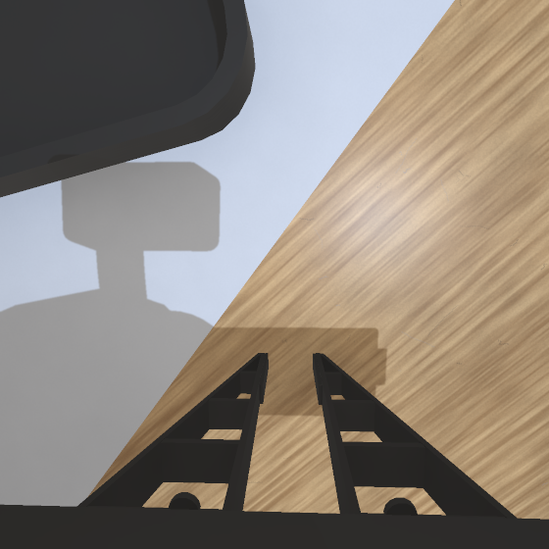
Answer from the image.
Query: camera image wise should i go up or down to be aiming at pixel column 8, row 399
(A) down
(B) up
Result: A
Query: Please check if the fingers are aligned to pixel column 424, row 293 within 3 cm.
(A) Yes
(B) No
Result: B
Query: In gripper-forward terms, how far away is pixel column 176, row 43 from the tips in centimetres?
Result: 0.9 cm
